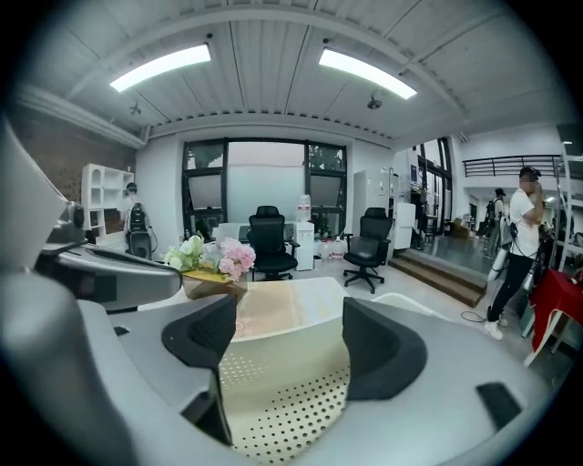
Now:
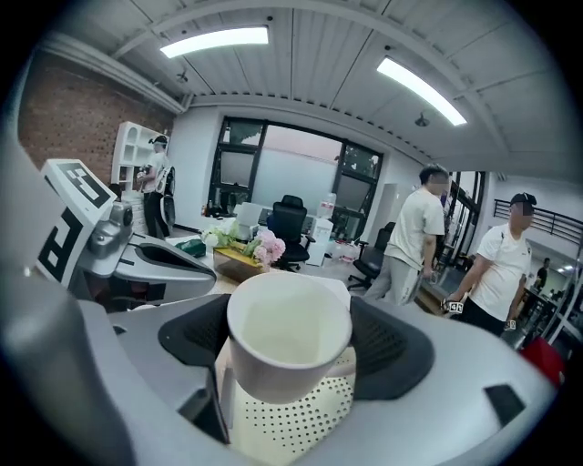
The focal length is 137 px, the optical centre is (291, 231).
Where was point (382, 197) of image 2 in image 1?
[354, 186]
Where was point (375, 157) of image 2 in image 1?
[340, 152]
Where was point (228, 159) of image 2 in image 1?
[196, 184]
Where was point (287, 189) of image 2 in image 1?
[260, 202]
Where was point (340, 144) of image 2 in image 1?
[302, 146]
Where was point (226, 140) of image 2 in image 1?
[192, 167]
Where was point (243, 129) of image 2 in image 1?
[207, 153]
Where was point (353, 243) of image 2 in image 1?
[339, 238]
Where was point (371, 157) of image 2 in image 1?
[335, 152]
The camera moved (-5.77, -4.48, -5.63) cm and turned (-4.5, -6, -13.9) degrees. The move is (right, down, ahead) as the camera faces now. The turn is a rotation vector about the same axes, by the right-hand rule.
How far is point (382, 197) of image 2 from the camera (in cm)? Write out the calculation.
Match in image 1: (354, 186)
Lens distortion: too large to triangulate
Depth ≈ 242.2 cm
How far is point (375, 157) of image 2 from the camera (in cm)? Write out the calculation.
Match in image 1: (340, 152)
Lens distortion: too large to triangulate
Depth ≈ 257.6 cm
